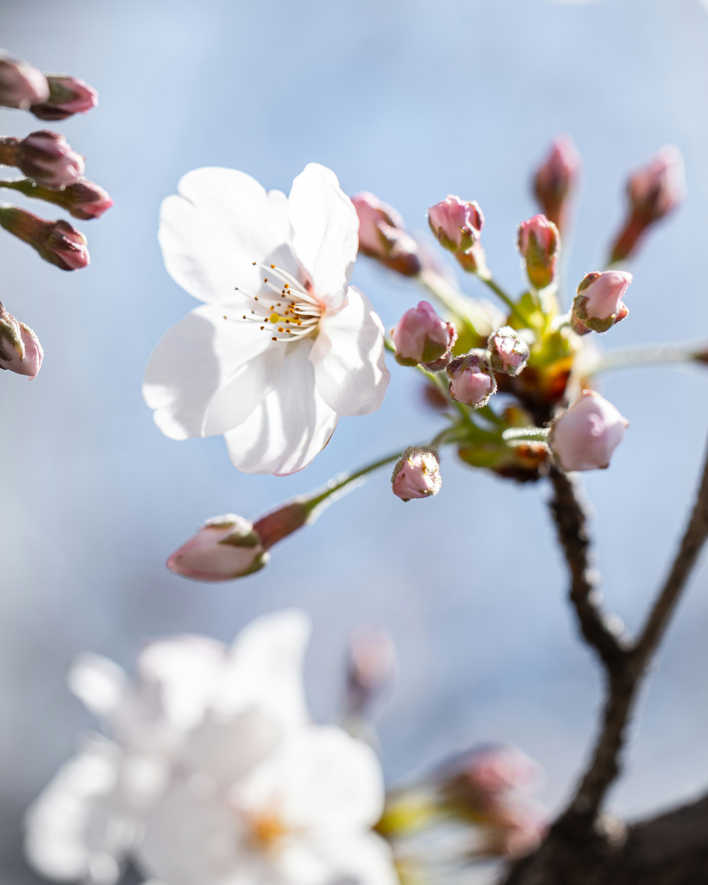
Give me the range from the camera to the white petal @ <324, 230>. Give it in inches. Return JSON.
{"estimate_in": 4.3}
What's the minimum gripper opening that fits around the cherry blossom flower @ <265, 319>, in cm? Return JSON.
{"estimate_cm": 3.1}
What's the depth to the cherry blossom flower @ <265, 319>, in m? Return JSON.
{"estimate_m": 0.123}
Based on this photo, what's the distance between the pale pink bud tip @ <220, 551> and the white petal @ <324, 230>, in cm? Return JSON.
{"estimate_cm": 3.4}
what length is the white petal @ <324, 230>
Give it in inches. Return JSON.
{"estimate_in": 0.6}
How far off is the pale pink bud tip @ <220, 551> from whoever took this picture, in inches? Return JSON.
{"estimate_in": 4.4}
